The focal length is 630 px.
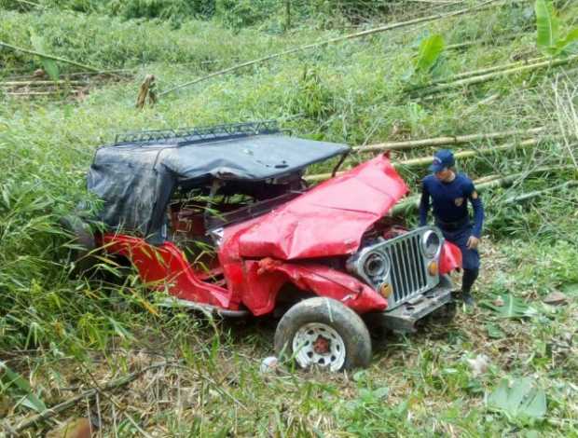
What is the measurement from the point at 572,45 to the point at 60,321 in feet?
25.9

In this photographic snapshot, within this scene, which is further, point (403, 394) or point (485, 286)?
point (485, 286)

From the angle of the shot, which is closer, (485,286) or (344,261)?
(344,261)

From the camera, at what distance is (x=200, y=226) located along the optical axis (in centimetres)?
593

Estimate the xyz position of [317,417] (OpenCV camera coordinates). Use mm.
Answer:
(167, 1166, 3668)

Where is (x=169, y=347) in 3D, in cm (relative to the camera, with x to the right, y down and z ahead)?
(-85, 91, 444)

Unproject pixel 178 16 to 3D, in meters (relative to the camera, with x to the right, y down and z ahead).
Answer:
(-3.45, -6.34, 19.58)

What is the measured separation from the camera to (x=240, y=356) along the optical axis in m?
4.64

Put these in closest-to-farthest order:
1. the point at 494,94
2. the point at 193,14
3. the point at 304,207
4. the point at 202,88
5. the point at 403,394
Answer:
the point at 403,394 → the point at 304,207 → the point at 494,94 → the point at 202,88 → the point at 193,14

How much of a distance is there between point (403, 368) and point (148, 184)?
99.4 inches

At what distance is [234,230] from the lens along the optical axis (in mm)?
4969

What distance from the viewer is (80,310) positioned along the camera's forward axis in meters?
4.42

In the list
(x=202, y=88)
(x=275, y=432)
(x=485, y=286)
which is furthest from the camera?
(x=202, y=88)

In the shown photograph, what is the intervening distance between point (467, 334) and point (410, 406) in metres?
1.42

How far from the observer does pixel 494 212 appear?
288 inches

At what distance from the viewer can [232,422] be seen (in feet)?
11.8

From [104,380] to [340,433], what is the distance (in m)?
1.60

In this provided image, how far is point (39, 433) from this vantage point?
3.60m

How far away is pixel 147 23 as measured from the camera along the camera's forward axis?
18.5 m

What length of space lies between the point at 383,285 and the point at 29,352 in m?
2.45

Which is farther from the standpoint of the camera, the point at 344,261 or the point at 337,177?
the point at 337,177

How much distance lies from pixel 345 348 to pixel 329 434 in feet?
3.14

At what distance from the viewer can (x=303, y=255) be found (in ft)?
14.9
